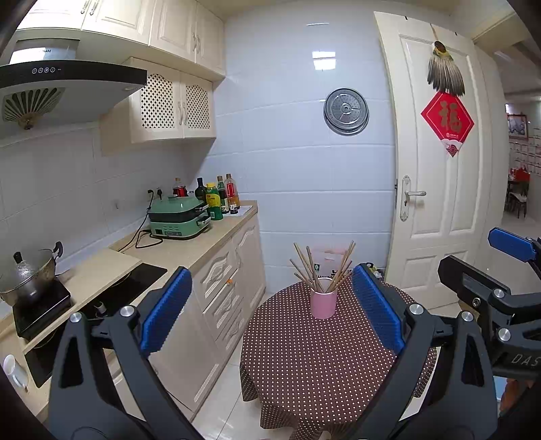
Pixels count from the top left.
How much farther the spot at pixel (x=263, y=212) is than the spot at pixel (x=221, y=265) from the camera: 46.2 cm.
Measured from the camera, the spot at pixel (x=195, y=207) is 101.9 cm away.
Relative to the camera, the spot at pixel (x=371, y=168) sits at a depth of 117.9 cm.
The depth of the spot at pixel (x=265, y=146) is 132.9 cm.
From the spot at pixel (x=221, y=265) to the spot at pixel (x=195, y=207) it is 32.7 cm.
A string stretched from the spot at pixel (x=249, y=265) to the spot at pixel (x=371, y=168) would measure 100.6 cm.
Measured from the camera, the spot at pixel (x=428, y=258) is 102.8 cm away.
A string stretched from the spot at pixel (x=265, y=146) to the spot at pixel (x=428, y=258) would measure 131.2 cm.
